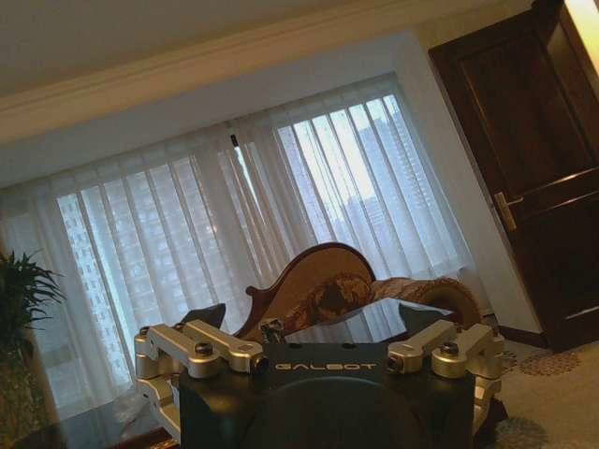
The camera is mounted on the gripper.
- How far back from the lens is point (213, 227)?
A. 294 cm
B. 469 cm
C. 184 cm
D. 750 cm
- A.
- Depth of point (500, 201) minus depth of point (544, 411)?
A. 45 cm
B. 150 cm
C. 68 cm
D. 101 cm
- A.
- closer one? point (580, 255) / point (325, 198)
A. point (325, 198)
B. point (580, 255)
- B.
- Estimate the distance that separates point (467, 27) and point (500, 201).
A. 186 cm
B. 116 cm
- B.
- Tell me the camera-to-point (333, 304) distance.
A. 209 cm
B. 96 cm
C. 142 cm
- A.
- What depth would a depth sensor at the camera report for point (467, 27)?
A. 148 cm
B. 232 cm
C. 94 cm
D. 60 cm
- B.
